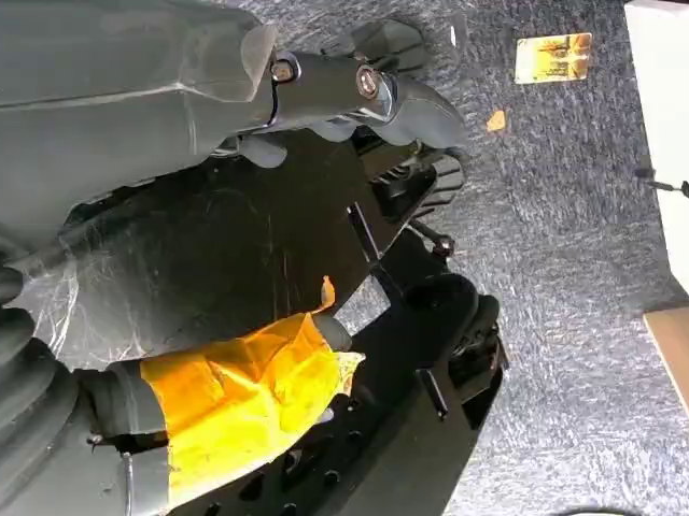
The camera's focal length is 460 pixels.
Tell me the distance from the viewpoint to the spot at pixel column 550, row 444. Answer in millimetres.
769
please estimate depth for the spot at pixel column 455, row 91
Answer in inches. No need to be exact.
21
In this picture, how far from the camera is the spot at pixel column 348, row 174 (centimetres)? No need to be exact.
20
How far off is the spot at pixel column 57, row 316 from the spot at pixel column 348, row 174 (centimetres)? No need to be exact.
12
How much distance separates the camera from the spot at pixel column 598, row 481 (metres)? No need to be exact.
0.79
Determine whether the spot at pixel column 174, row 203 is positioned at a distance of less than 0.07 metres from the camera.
no
